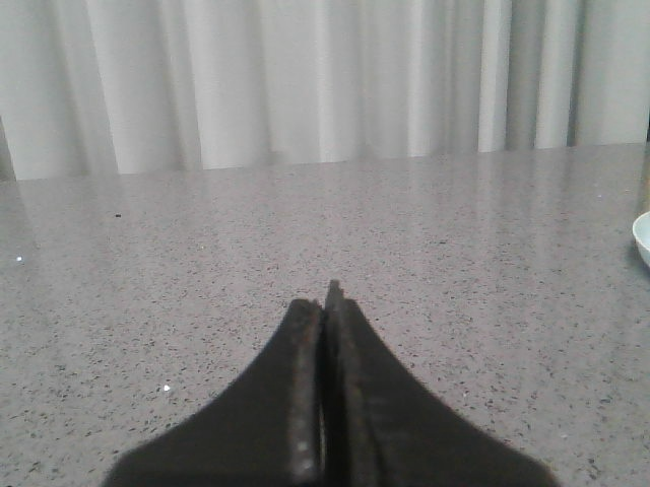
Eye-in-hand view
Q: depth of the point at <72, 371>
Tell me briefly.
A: About 11.1 in from the camera.
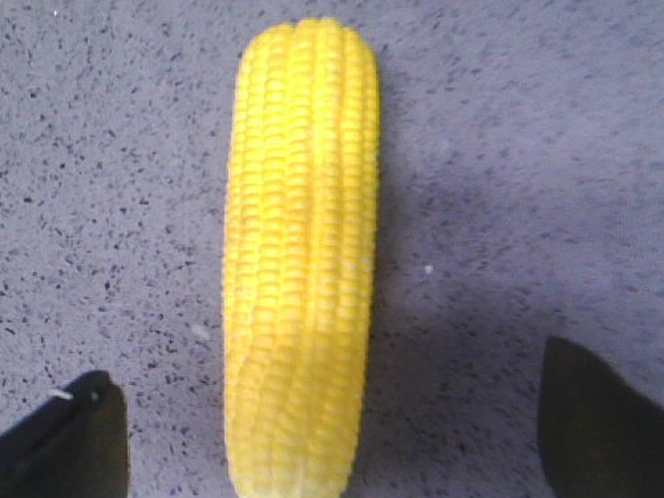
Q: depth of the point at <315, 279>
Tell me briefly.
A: About 7.7 in from the camera.
